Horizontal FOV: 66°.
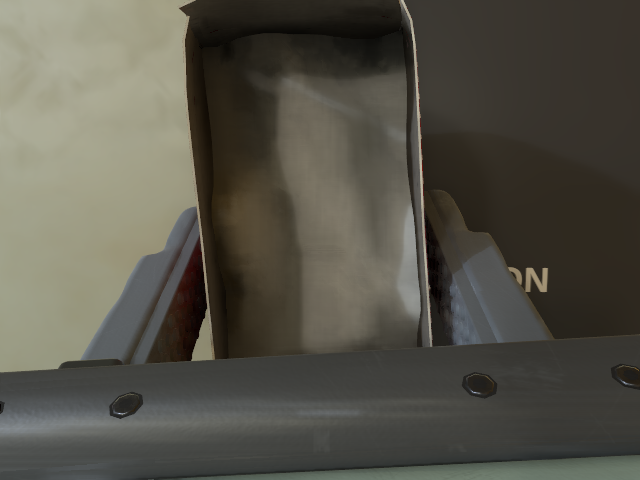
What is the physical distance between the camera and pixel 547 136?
0.23m

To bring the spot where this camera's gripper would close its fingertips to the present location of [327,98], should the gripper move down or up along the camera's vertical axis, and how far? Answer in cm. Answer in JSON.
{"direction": "up", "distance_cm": 3.7}

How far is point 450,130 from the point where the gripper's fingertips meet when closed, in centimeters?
9.8

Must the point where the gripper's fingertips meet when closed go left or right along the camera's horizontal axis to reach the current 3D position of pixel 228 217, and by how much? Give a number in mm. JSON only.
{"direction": "left", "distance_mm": 26}

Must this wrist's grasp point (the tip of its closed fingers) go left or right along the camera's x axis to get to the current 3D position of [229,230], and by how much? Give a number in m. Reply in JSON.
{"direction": "left", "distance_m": 0.026}

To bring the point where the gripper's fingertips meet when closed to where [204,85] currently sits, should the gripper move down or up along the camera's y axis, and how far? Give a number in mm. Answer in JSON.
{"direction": "up", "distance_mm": 43}

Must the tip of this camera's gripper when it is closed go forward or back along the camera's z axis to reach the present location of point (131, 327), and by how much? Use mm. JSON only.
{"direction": "back", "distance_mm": 57}

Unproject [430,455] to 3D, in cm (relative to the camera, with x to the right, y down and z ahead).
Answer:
(1.4, 2.6, 6.1)

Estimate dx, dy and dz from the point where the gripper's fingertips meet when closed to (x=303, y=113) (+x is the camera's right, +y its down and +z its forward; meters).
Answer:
(-0.004, -0.033, -0.017)

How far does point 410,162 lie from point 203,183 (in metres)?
0.06

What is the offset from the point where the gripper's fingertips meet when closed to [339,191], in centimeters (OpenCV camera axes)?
(0.7, -1.0, -1.4)

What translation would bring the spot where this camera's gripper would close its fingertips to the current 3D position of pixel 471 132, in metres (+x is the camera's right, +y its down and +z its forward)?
(0.070, -0.044, 0.062)

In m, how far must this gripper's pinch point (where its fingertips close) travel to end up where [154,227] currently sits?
0.12

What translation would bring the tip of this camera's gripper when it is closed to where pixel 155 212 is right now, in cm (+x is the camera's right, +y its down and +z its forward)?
(-8.1, -0.9, 8.3)

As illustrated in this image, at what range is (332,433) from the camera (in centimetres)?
6.4

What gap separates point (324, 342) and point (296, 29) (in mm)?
95

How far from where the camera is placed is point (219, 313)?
0.15 metres

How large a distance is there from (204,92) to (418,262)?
84 millimetres

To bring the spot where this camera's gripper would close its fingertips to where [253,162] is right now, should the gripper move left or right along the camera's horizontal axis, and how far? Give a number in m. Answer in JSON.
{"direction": "left", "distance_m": 0.019}

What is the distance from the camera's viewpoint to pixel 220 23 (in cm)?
13.1
